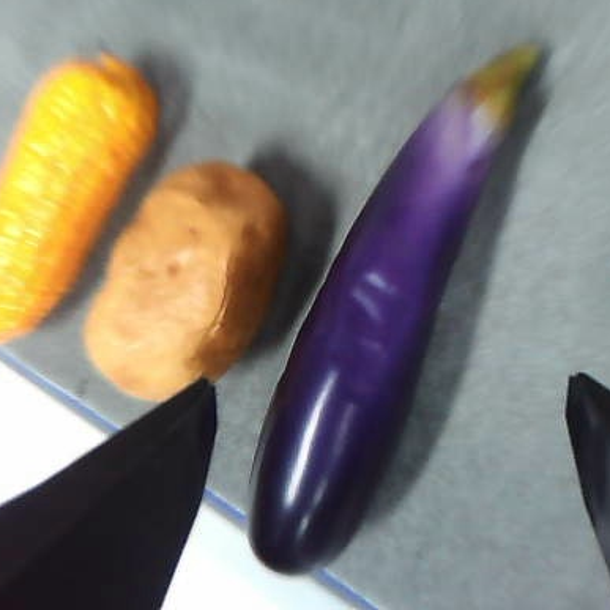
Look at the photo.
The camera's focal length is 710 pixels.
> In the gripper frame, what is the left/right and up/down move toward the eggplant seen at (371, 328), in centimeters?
left 0.7 cm, then down 4.1 cm
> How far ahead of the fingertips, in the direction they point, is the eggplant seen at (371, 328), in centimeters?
9.8 cm
